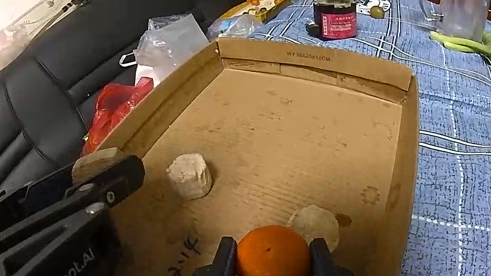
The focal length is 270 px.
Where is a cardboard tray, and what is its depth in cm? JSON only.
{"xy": [292, 127], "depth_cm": 21.4}
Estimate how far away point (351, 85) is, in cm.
23.3
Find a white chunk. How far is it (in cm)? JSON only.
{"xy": [187, 174], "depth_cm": 16.7}
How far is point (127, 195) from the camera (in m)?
0.12
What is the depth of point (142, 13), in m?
0.78
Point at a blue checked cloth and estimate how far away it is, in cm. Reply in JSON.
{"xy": [488, 224], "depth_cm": 14.1}
